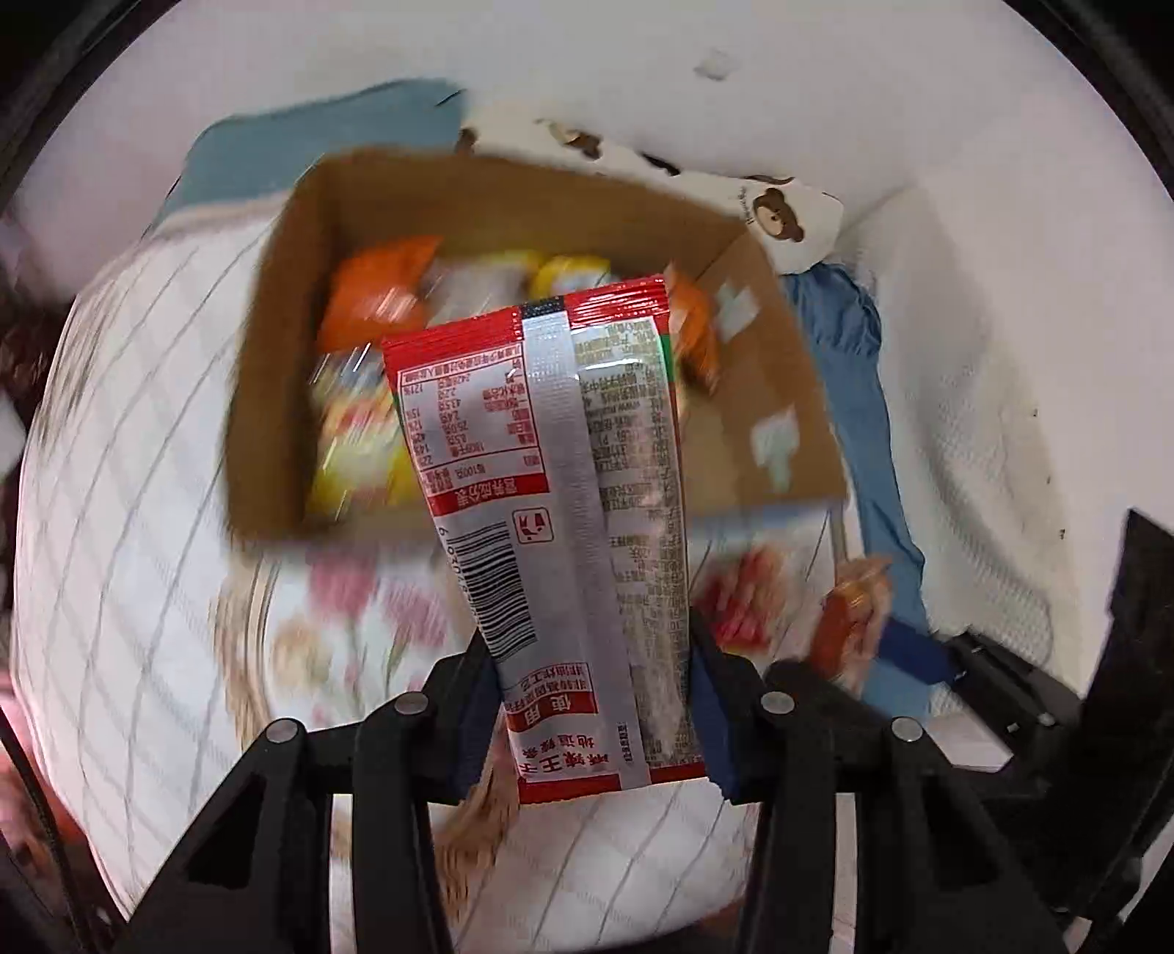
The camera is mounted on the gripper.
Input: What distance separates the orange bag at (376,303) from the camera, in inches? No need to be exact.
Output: Approx. 9 inches.
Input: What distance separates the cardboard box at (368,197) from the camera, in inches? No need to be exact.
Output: Approx. 9 inches.
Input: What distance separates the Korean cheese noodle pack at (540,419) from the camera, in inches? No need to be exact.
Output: Approx. 3 inches.
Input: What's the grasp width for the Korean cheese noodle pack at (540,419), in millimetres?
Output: Approx. 48 millimetres.
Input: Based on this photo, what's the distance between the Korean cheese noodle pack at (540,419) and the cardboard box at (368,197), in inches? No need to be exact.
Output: Approx. 11 inches.
